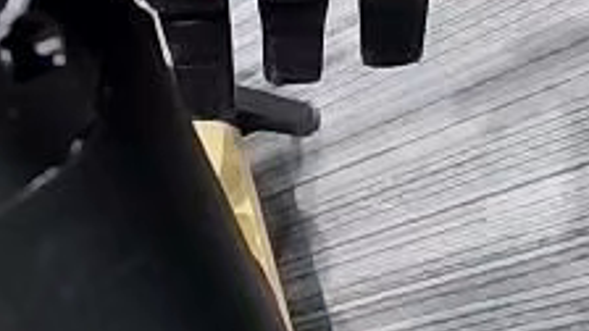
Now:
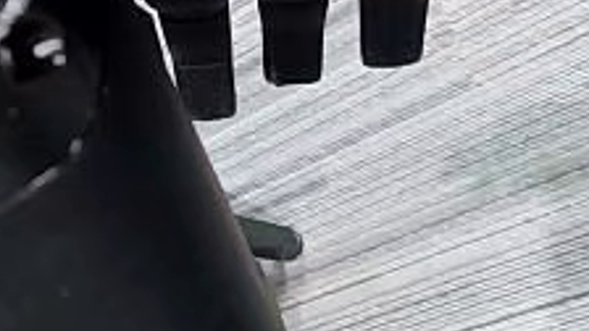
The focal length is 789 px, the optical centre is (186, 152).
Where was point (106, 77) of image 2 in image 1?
on the gripper
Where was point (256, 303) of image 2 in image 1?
on the gripper
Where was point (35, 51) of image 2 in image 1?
on the gripper
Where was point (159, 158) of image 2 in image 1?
on the gripper
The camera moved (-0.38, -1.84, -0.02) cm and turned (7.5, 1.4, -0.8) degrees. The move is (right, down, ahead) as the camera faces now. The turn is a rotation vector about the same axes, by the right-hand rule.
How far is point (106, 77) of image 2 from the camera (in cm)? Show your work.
Match in image 1: it moves with the camera, so can't triangulate
Depth by eye: about 6.7 cm
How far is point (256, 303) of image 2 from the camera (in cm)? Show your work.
Match in image 1: it moves with the camera, so can't triangulate
Depth by eye: about 8.9 cm
